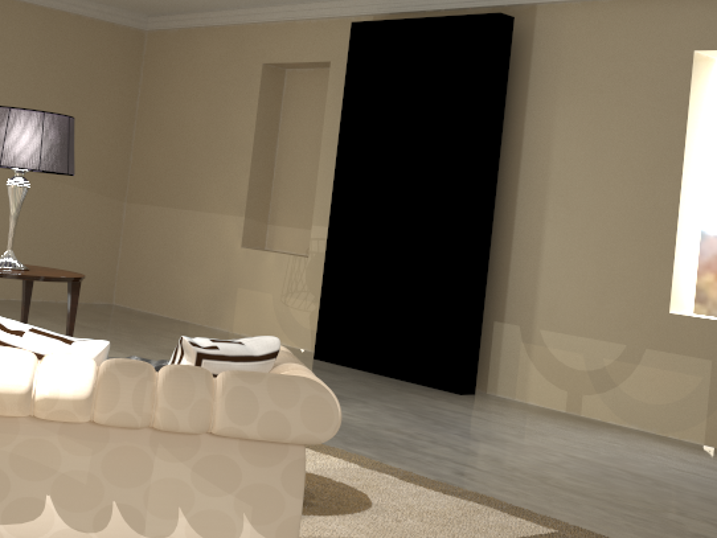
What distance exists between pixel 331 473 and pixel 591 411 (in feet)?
8.61

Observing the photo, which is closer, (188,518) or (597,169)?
(188,518)

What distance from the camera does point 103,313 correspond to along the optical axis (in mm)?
8573

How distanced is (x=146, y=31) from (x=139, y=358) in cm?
724

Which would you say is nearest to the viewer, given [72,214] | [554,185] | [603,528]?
[603,528]

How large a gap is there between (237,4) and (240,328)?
92.3 inches

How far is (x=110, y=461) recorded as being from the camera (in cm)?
230

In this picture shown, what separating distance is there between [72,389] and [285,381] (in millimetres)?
414

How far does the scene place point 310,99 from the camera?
830 cm

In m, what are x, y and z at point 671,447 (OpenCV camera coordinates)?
(1.46, 0.82, 5.75)

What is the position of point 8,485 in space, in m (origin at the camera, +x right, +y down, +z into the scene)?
(-0.67, 0.42, 2.26)

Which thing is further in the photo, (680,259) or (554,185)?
(554,185)

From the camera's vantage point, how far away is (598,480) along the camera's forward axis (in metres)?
4.69

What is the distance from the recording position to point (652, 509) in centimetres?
429

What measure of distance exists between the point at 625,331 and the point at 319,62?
2.93 meters

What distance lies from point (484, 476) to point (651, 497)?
61cm

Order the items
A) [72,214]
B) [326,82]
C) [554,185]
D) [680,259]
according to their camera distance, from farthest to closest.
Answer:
[72,214], [326,82], [554,185], [680,259]

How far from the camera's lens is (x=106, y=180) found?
30.3 ft

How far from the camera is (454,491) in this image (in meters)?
4.10

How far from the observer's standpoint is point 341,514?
11.6 ft

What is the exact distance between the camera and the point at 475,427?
558 cm

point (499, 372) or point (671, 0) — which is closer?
point (671, 0)

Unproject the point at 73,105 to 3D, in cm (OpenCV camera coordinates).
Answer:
(-222, -127, 892)
